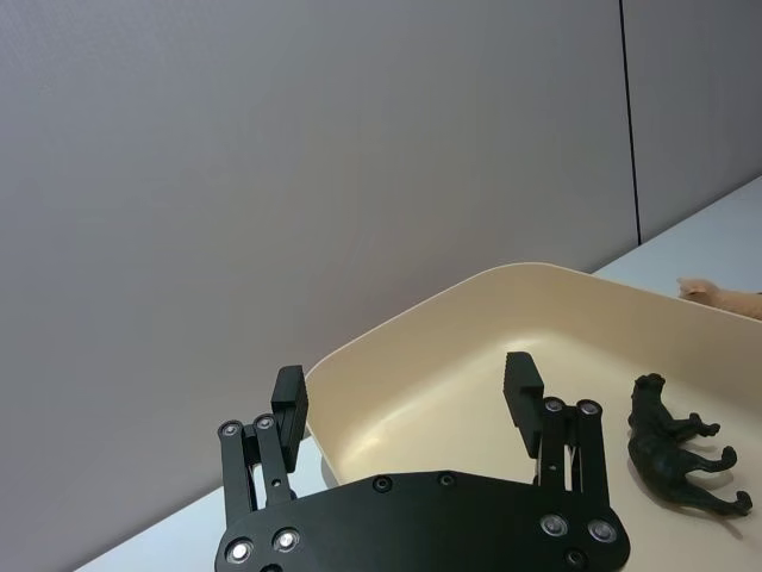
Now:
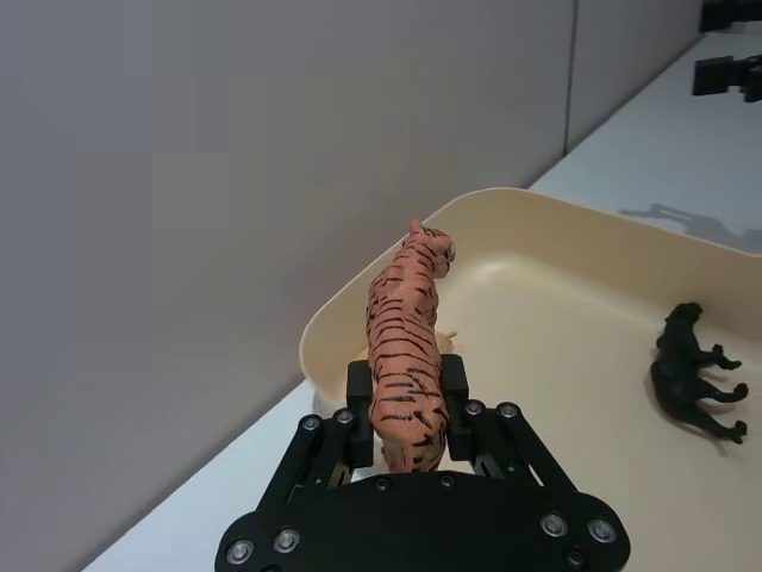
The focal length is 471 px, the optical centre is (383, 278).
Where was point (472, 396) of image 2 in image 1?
[462, 457]
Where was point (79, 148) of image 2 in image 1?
[138, 204]
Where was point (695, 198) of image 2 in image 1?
out of view
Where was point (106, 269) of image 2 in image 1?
[149, 293]
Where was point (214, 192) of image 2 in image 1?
[238, 244]
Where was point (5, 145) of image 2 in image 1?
[92, 200]
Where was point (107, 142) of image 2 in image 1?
[158, 201]
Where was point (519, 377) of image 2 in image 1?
[516, 445]
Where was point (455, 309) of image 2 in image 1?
[475, 377]
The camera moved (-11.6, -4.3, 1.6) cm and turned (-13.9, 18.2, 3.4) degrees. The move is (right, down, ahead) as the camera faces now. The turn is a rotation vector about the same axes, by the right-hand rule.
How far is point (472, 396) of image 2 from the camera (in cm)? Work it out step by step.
In image 1: (462, 457)
Lens distortion: small
Corrected for the turn = (462, 457) rotated by (13.9, -18.2, -3.4) degrees = (317, 334)
Disparity in x = 317 - 472 = -155 px
Pixels from centre = 317 - 383 = -66 px
Depth = (focal length · move right - pixels from centre · move ahead) / disparity = (471 · (-11.6) - (-66) · 1.6) / (-155) = (-5463.6 - (-105.6)) / (-155) = -5358 / (-155) = 34.6 cm
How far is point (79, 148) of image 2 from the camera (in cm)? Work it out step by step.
In image 1: (138, 204)
Lens distortion: small
Corrected for the turn = (138, 204) rotated by (13.9, -18.2, -3.4) degrees = (-145, 64)
Disparity in x = -145 - 79 = -224 px
Pixels from centre = -145 - 383 = -528 px
Depth = (focal length · move right - pixels from centre · move ahead) / disparity = (471 · (-11.6) - (-528) · 1.6) / (-224) = (-5463.6 - (-844.8)) / (-224) = -4618.8 / (-224) = 20.6 cm
